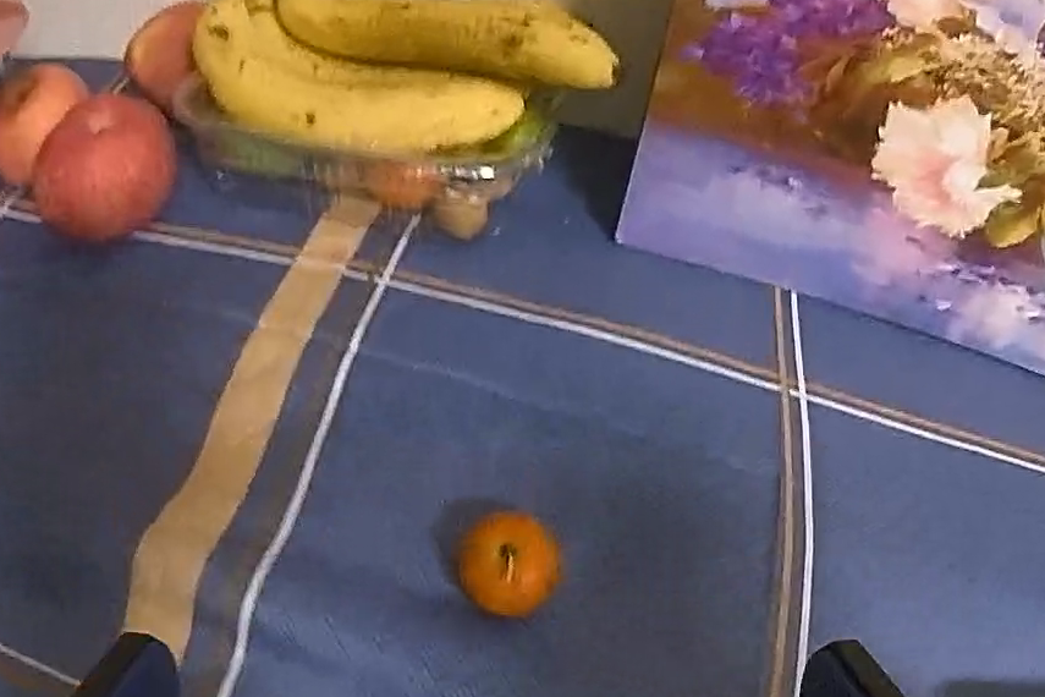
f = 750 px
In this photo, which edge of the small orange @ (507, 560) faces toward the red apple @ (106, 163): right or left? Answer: left
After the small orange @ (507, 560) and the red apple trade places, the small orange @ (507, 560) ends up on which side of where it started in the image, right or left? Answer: left
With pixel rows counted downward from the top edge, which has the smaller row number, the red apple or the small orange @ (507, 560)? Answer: the red apple
